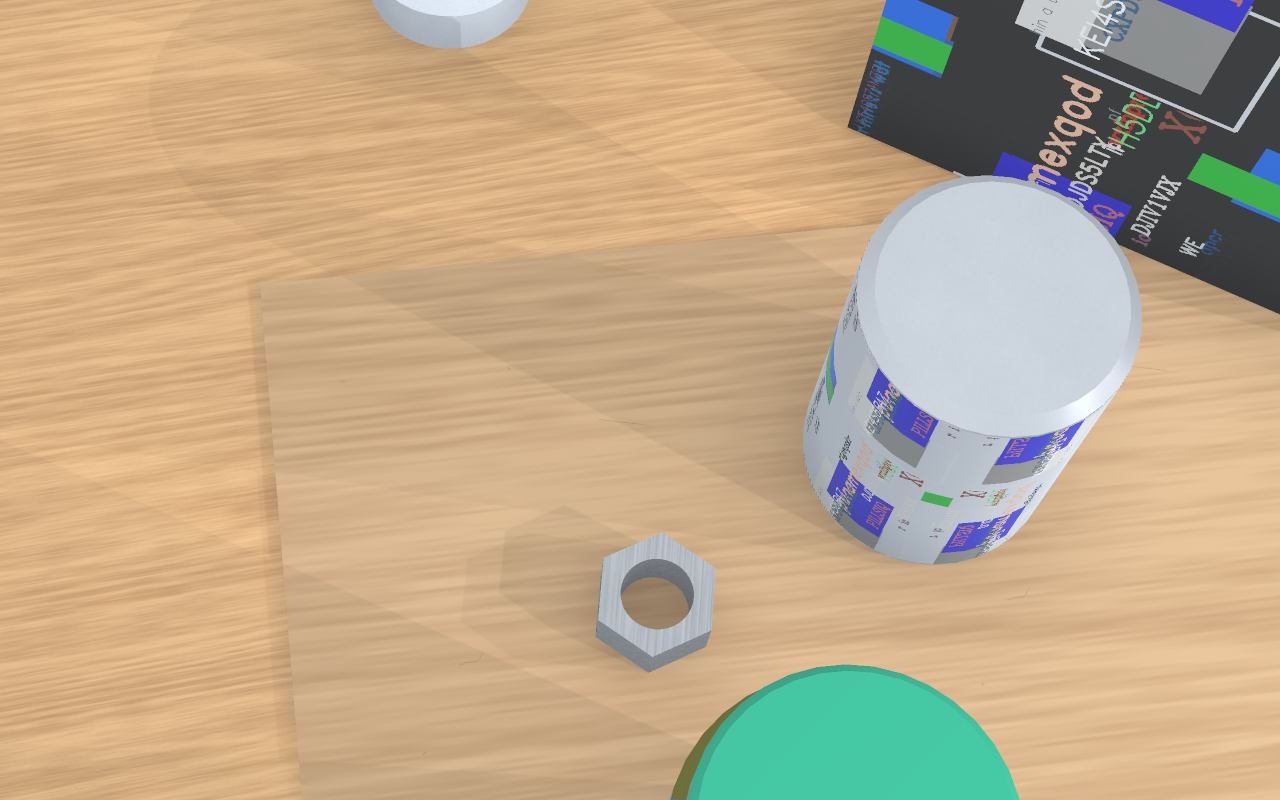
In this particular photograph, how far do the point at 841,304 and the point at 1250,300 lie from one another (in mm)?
129

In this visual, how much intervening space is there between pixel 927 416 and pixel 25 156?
30.5 centimetres

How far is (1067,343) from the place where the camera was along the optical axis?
1.774ft

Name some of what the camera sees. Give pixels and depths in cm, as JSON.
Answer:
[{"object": "can", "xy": [968, 366], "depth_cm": 53.7}]

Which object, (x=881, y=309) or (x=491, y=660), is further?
(x=491, y=660)

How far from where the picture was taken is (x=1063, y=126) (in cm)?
63.5

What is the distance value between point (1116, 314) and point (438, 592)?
0.209 m

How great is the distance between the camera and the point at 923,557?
622mm

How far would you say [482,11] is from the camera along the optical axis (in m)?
0.677

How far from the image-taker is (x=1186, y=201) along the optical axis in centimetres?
64.1

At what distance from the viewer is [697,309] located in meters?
0.660

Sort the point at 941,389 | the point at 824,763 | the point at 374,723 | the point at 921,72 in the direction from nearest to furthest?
the point at 824,763
the point at 941,389
the point at 374,723
the point at 921,72

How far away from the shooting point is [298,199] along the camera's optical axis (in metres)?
0.668

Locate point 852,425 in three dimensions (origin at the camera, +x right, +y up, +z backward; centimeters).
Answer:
(5.7, -0.7, -57.8)

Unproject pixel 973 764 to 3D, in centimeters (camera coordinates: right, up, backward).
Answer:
(7.2, -7.9, -46.1)

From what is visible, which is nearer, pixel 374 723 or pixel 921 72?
pixel 374 723

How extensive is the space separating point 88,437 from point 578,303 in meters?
0.152

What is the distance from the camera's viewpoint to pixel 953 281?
1.790 ft
